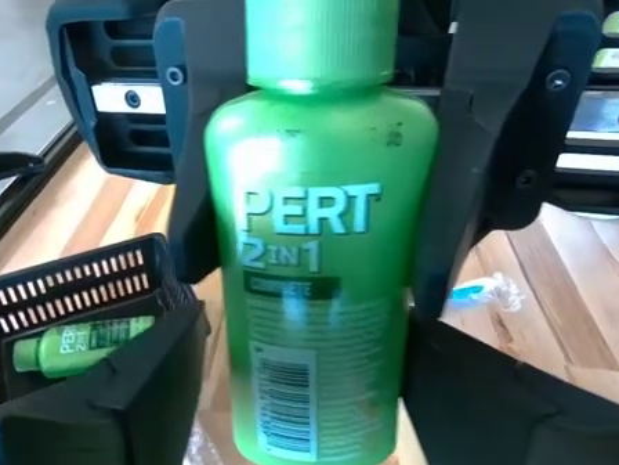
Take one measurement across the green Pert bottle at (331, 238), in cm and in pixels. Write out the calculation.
Real span ≈ 3.5 cm
Opposite edges: (218, 238), (412, 238)
Span in pixels = 412 − 218 = 194 px
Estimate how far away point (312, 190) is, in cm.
7.4
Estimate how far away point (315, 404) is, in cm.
8.7
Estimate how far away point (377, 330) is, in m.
0.084
